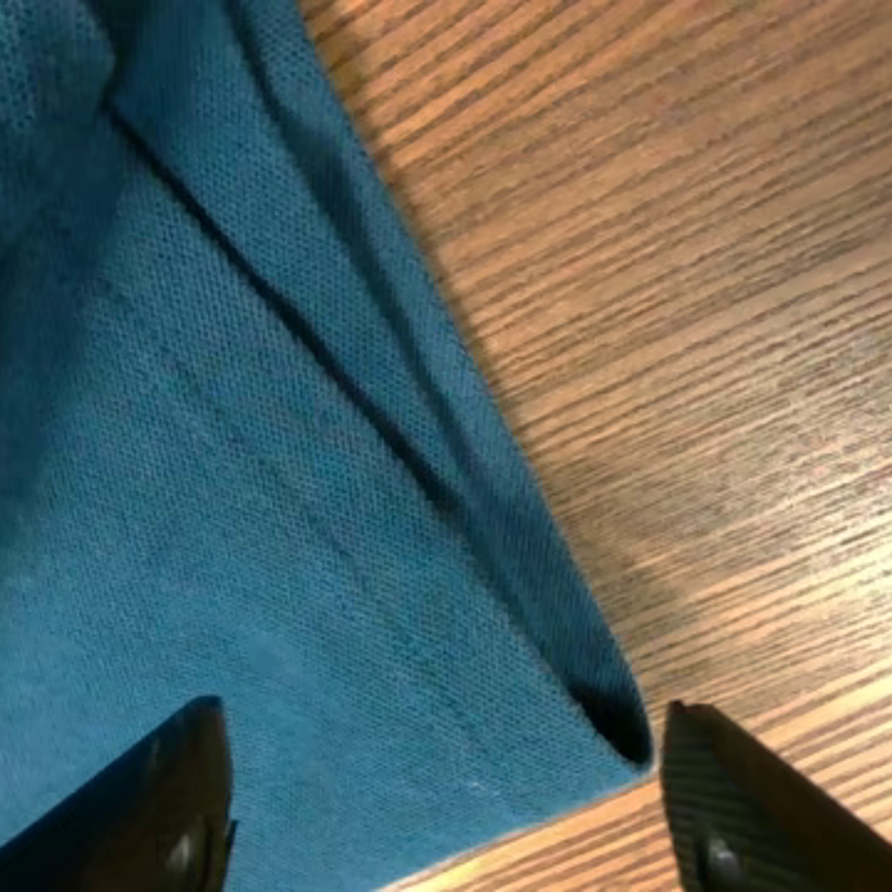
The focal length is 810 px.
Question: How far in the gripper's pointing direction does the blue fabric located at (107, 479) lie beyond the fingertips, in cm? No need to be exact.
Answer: Approx. 5 centimeters.

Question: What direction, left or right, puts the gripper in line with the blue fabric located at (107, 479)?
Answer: Left.

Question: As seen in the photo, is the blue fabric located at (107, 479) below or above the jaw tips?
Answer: Above.

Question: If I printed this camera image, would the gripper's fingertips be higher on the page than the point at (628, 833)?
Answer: Yes.

